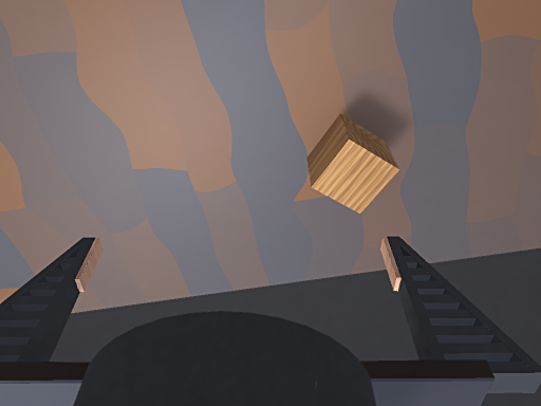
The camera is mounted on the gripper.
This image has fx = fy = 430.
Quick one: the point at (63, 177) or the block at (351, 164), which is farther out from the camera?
The point at (63, 177).

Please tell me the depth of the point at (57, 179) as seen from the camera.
~42.4 centimetres.

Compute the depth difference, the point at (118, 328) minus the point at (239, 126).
~121.8 centimetres.

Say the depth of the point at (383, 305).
~154.3 centimetres.

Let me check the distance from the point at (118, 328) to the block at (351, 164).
~149.1 centimetres.

